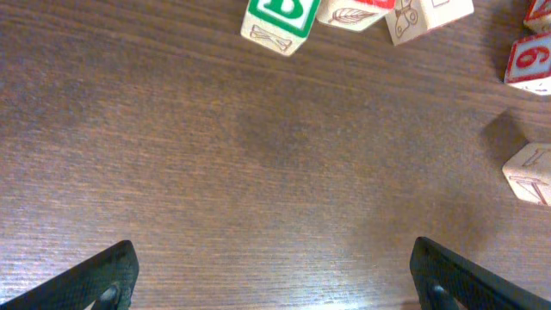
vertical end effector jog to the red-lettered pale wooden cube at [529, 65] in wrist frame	up 46 mm
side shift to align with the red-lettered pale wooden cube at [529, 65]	right 159 mm
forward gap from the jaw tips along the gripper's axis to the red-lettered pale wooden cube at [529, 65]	110 mm
